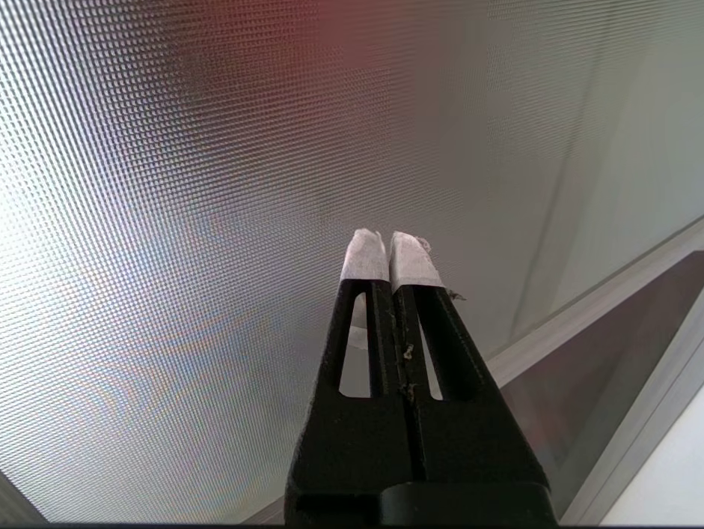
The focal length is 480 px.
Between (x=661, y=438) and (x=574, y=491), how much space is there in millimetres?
187

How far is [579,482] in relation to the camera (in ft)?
2.567

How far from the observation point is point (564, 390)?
60.4 cm

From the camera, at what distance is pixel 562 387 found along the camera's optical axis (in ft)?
1.982

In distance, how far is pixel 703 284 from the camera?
49.4 cm

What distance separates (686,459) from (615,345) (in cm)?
23.2

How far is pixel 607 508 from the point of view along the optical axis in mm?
816

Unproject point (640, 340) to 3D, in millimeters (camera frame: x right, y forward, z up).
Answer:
(328, 551, -86)

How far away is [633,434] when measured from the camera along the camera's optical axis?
686 mm

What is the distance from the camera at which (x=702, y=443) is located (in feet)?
1.992

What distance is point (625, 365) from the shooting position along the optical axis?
0.581 meters

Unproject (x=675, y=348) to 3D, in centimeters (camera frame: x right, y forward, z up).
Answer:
(37.6, 56.4, -9.8)

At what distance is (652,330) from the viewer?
0.540 m

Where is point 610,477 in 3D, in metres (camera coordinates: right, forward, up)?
(0.407, 0.760, -0.335)
